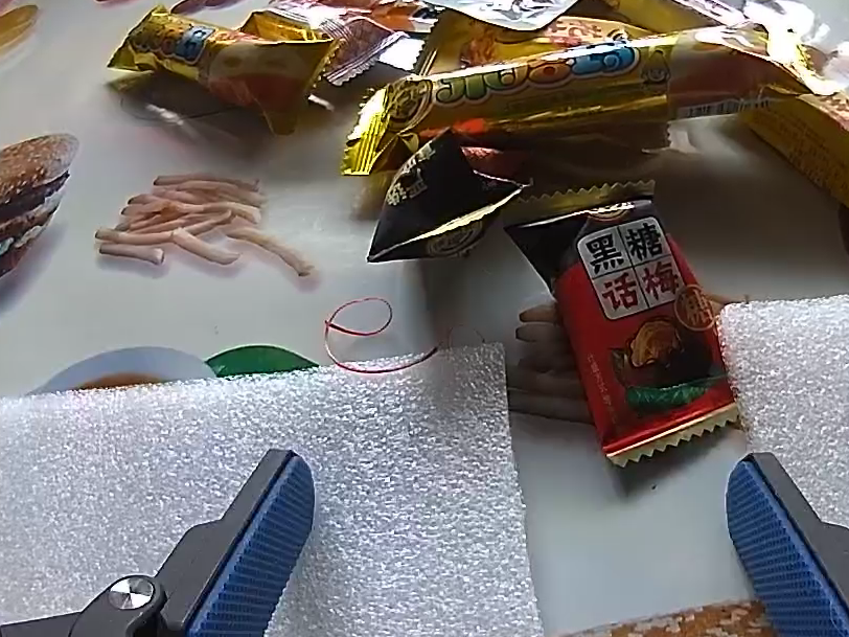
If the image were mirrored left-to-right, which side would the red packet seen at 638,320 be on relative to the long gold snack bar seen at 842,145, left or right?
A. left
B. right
B. right
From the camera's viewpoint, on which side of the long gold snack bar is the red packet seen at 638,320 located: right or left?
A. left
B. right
A. left
